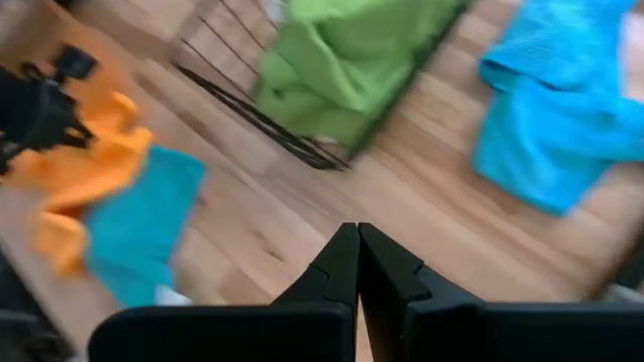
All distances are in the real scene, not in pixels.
1. If I drew a straight line from the spot at <103, 52> to the spot at <119, 173>, how long would it be?
0.232 m
2. If I drew a straight line from the spot at <557, 258> to the spot at <197, 82>, how long would it be?
0.486 m
3. If I drew a straight line from the spot at <186, 216> to the spot at <61, 285>, how long would it be?
0.215 m
